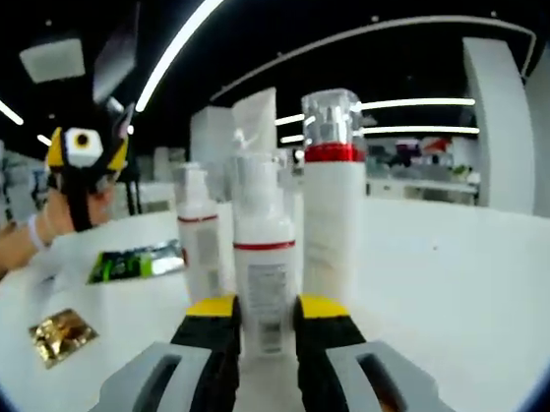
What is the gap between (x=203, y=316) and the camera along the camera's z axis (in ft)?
0.264

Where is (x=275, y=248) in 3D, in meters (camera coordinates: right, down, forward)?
(0.000, 0.018, 0.087)

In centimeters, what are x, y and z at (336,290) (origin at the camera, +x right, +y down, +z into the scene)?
(4.3, 5.9, 13.3)

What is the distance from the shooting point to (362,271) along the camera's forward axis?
0.725 feet

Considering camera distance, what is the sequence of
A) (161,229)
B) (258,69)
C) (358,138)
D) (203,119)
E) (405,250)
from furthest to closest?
(203,119), (258,69), (161,229), (405,250), (358,138)

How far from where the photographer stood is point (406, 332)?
0.113 metres

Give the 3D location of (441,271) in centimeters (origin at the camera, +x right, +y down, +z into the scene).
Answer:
(20.2, 8.0, 18.5)

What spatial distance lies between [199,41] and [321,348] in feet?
11.184

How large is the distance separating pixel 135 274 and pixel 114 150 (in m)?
0.148

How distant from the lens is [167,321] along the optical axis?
0.138 meters

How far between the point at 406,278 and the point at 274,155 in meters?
0.205

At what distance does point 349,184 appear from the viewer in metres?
0.123

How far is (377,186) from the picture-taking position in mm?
2084

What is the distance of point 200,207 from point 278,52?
10.928ft

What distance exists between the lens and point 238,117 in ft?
0.620

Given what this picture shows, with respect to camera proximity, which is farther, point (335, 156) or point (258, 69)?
point (258, 69)

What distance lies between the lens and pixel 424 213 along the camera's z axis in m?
0.489

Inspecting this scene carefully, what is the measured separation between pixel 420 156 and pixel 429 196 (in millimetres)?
2339

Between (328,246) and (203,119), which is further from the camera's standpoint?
(203,119)

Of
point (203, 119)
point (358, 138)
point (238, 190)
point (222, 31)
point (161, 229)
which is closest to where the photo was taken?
point (238, 190)

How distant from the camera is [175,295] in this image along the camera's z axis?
179 millimetres

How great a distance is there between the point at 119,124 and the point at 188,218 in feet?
3.076

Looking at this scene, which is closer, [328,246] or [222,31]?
[328,246]
